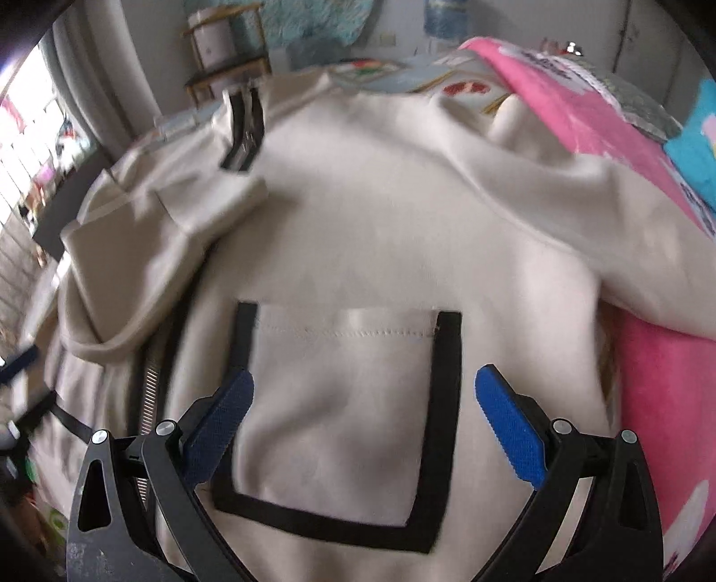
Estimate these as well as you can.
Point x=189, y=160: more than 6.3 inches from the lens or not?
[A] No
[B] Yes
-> B
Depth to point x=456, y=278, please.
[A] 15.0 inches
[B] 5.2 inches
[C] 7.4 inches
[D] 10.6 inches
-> B
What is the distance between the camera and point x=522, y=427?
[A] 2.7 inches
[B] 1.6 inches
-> A
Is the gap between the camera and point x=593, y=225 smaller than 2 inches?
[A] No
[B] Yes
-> A
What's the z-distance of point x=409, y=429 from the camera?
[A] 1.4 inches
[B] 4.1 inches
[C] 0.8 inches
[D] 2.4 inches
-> B
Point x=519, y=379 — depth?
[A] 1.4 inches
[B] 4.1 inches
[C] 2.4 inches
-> B
